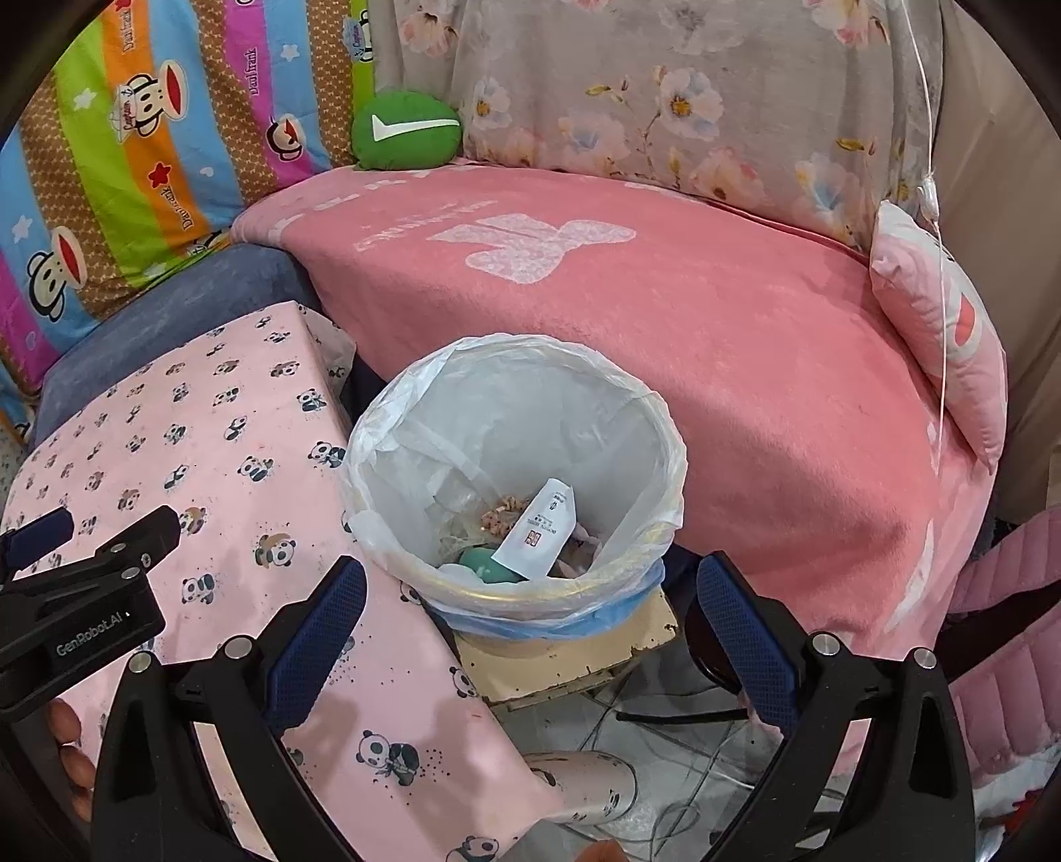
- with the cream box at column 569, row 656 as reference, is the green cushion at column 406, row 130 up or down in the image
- up
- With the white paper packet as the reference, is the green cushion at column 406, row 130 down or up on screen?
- up
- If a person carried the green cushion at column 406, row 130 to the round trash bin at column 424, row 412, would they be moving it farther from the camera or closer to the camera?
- closer
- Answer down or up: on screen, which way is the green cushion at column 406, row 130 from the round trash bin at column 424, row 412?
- up
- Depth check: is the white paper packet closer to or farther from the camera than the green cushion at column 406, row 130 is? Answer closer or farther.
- closer
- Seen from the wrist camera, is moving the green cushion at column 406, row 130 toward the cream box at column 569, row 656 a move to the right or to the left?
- right
